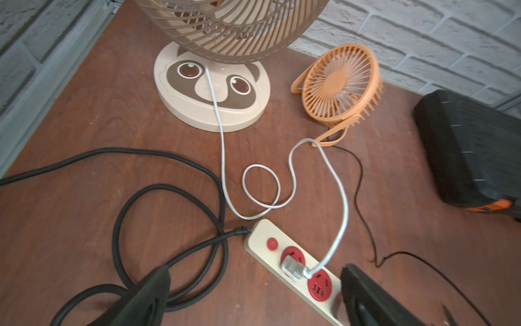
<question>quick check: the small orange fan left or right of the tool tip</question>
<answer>right</answer>
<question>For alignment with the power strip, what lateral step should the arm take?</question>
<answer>Roughly 1.3 centimetres right for the power strip.</answer>
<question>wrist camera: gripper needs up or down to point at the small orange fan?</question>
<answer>In the picture, up.</answer>
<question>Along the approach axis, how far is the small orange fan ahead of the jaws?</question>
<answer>It's 27.2 centimetres.</answer>
